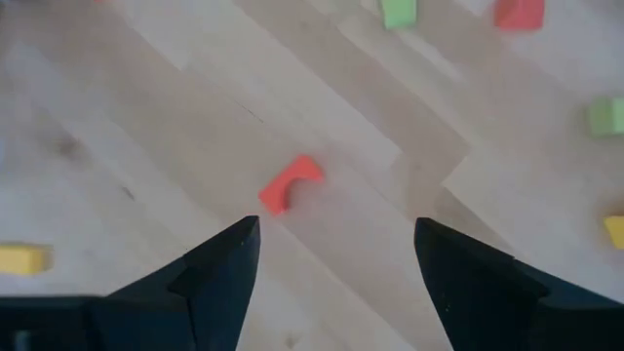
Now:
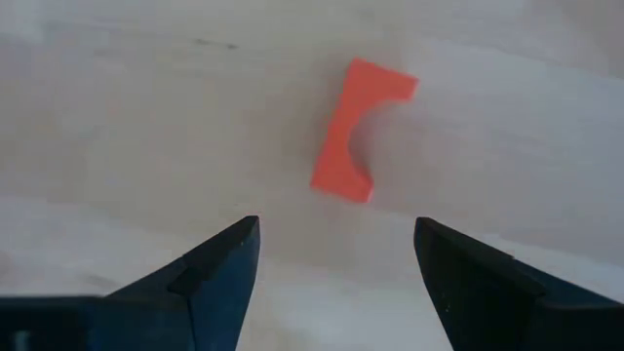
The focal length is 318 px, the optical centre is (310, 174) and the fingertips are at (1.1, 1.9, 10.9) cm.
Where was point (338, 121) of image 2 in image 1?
[283, 174]
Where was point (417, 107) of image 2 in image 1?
[323, 187]
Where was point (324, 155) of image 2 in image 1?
[269, 184]
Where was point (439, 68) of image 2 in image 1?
[339, 175]
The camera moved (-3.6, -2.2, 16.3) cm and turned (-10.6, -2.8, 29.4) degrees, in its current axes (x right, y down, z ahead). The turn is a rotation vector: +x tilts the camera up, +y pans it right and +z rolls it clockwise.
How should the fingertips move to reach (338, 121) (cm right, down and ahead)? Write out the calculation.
In image 1: (283, 174)
Lens distortion: small
Without the rotation = (283, 174) rotated by (10.6, 2.8, -29.4) degrees = (286, 127)
Shift in x = 286 - 338 = -52 px
Pixels from centre = 286 - 310 = -24 px
Depth = (focal length * move right - pixels from centre * move ahead) / shift = (318 * (-3.6) - (-24) * 16.3) / (-52) = (-1144.8 - (-391.2)) / (-52) = -753.6 / (-52) = 14.5 cm
Right of the camera = (x - centre x) * depth / focal length = (338 - 310) * 14.5 / 318 = 1.3 cm
Down from the camera = (y - centre y) * depth / focal length = (121 - 174) * 14.5 / 318 = -2.4 cm
Offset = (right, down, depth) - fingertips = (1.3, -2.4, 14.5) - (1.1, 1.9, 10.9) = (0.2, -4.3, 3.6) cm
Would the fingertips close on that exact spot? no
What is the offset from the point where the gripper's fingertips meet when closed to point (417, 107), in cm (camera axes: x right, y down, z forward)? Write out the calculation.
In image 1: (323, 187)
Lens distortion: small
Without the rotation = (323, 187) rotated by (10.6, 2.8, -29.4) degrees = (328, 118)
Shift in x = 328 - 417 = -89 px
Pixels from centre = 328 - 310 = 18 px
Depth = (focal length * move right - pixels from centre * move ahead) / shift = (318 * (-3.6) - 18 * 16.3) / (-89) = (-1144.8 - 293.4) / (-89) = -1438.2 / (-89) = 16.2 cm
Right of the camera = (x - centre x) * depth / focal length = (417 - 310) * 16.2 / 318 = 5.5 cm
Down from the camera = (y - centre y) * depth / focal length = (107 - 174) * 16.2 / 318 = -3.4 cm
Offset = (right, down, depth) - fingertips = (5.5, -3.4, 16.2) - (1.1, 1.9, 10.9) = (4.4, -5.3, 5.3) cm
Would the fingertips close on that exact spot? no
